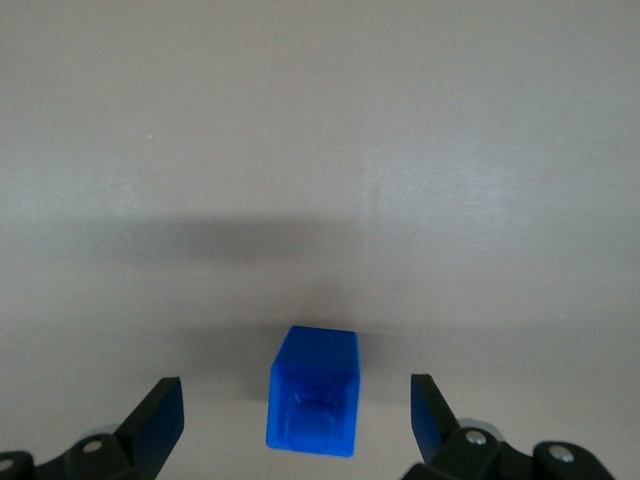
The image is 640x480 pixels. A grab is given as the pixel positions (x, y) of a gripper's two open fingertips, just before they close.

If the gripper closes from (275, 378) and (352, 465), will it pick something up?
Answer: No

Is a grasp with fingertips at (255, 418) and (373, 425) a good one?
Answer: Yes

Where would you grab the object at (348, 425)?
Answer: [[258, 379], [375, 393]]

